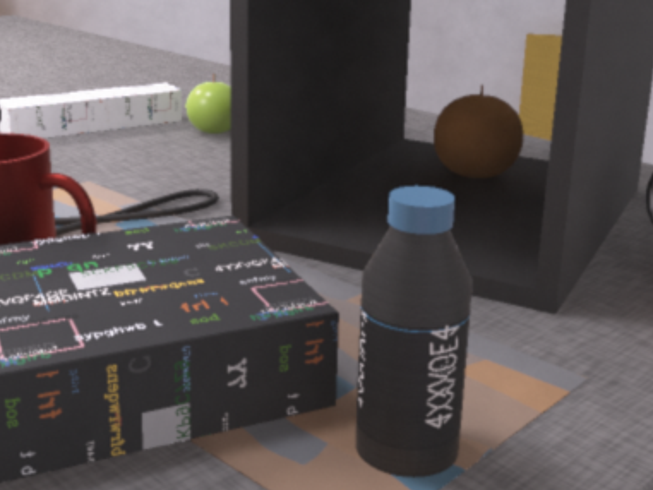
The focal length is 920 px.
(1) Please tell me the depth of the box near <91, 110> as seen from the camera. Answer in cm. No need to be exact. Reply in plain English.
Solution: 103 cm.
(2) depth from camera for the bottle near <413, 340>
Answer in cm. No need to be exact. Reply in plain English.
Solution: About 43 cm from the camera.
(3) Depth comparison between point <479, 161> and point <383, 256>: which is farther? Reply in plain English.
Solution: Point <479, 161> sits farther back.
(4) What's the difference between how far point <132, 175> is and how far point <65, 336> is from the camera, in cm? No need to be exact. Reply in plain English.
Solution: Approximately 44 cm.
